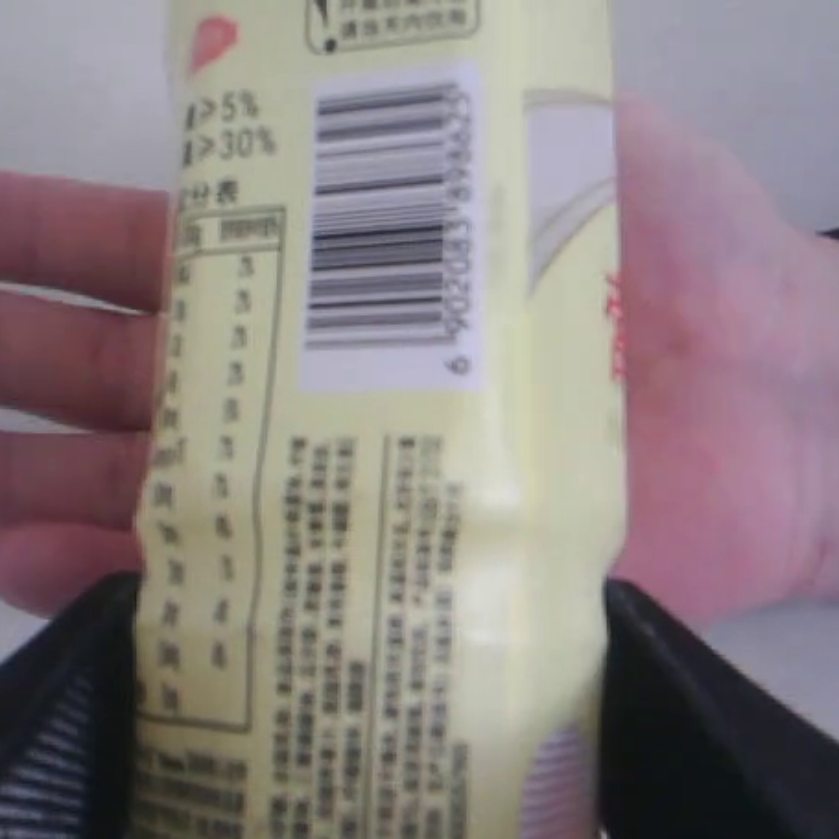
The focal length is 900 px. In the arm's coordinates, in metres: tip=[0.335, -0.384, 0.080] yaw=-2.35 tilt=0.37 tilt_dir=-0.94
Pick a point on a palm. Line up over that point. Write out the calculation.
Palm: pixel (742, 425)
Where the gripper would land: (381, 643)
Gap right in the picture ≈ 0.057 m
Gap up in the picture ≈ 0.029 m
Picture right, in the arm's axes = (cos(yaw), sin(yaw)) = (cos(-2.35), sin(-2.35)) = (-0.703, -0.711)
Picture up, in the arm's axes = (-sin(yaw), cos(yaw)) = (0.711, -0.703)
Move = gap right * picture right + gap up * picture up = 0.057 * (-0.703, -0.711) + 0.029 * (0.711, -0.703) = (-0.019, -0.061) m
Goal = tip + move = (0.335, -0.384) + (-0.019, -0.061) = (0.316, -0.445) m
Distance to move = sqrt((-0.019)^2 + (-0.061)^2) = 0.064 m
Already lined up (within 0.02 m)? 0.064 >= 0.02, so no
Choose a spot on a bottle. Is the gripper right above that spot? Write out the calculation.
Bottle: pixel (391, 463)
Where the gripper would land: (381, 643)
Gap right in the picture ≈ -0.001 m
Gap up in the picture ≈ 0.025 m
Picture right, in the arm's axes = (cos(yaw), sin(yaw)) = (cos(-2.35), sin(-2.35)) = (-0.703, -0.711)
Picture up, in the arm's axes = (-sin(yaw), cos(yaw)) = (0.711, -0.703)
Move = gap right * picture right + gap up * picture up = -0.001 * (-0.703, -0.711) + 0.025 * (0.711, -0.703) = (0.018, -0.017) m
Goal = tip + move = (0.335, -0.384) + (0.018, -0.017) = (0.353, -0.401) m
Distance to move = sqrt(0.018^2 + (-0.017)^2) = 0.025 m
Lined up (within 0.02 m)? 0.025 >= 0.02, so no
